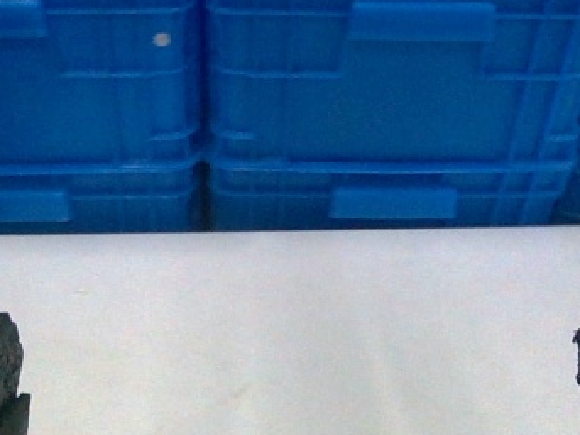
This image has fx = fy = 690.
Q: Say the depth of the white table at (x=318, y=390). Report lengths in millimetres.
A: That's 435 mm.
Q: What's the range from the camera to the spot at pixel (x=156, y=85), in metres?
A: Looks like 0.517 m.
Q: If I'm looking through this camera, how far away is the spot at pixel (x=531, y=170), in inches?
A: The depth is 23.1 in.
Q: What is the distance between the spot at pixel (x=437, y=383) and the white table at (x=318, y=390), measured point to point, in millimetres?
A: The distance is about 76 mm.
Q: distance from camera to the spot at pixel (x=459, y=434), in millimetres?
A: 411 mm.
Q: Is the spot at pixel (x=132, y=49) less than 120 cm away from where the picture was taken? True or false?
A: True
